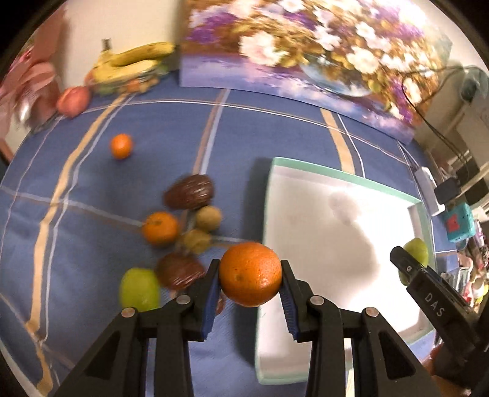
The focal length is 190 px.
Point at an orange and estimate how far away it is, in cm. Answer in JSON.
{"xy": [250, 269], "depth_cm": 9.5}
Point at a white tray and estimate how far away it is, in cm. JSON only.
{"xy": [335, 223], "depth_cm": 21.2}
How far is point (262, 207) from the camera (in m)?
0.209
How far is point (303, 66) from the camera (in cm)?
25.7
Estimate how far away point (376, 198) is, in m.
0.241
